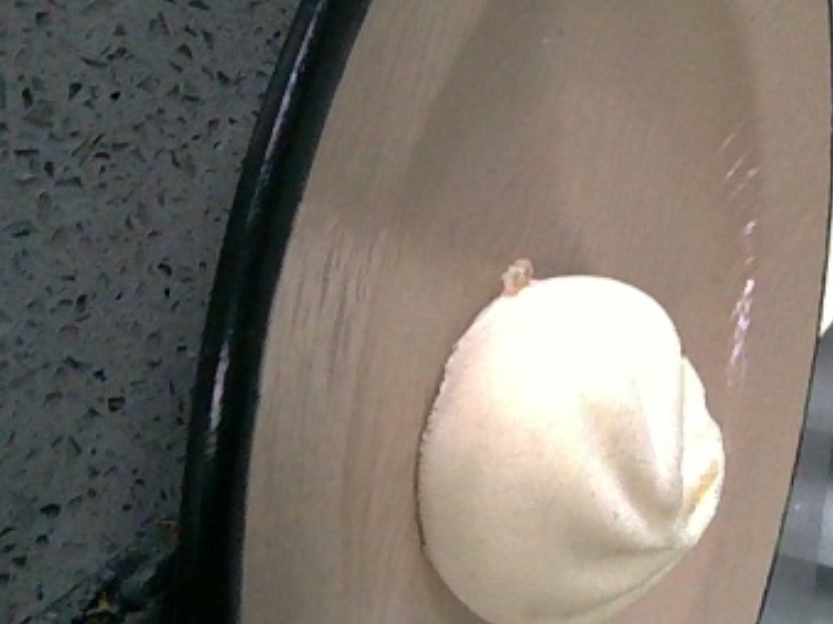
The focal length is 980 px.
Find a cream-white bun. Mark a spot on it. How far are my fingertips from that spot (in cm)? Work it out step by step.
Where the fingertips would meet: pixel (586, 549), depth ≈ 10.0 cm
Cream-white bun: pixel (571, 470), depth ≈ 13.5 cm
Ahead = object depth − fingertip depth = 13.5 − 10.0 = 3.5 cm
Right of the fingertips ≈ 0.1 cm
Down from the fingertips ≈ -0.3 cm
Distance = √(ahead² + right² + down²) = √(3.5² + 0.1² + (-0.3)²) = 3.5 cm
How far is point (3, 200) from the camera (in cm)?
10.8
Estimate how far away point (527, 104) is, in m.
0.163
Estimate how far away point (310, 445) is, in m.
0.094
